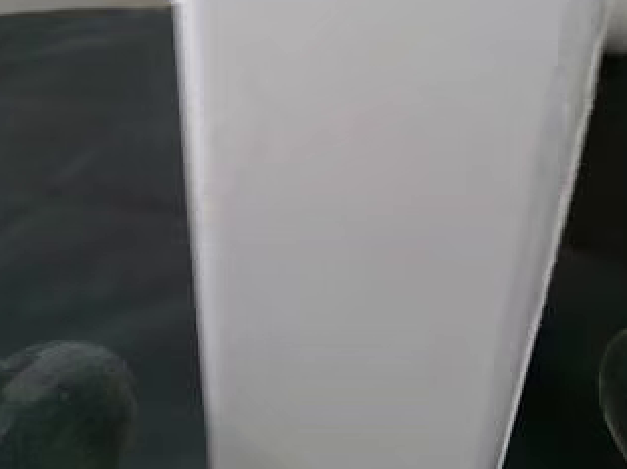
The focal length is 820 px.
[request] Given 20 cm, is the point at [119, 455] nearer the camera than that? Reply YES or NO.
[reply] YES
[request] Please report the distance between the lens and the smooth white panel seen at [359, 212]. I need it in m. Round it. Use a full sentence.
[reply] Along the camera's viewing axis, the smooth white panel seen at [359, 212] is 0.07 m out.
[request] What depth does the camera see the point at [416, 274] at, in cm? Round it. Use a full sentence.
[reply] In camera coordinates, the point at [416, 274] has a depth of 8 cm.
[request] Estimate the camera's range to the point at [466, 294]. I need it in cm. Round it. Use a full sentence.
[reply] The distance from the camera to the point at [466, 294] is 8 cm.
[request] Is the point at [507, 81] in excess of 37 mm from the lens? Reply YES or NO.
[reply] YES
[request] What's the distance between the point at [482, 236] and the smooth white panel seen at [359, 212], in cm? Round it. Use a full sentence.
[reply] The smooth white panel seen at [359, 212] lies at a distance from the point at [482, 236] of about 1 cm.
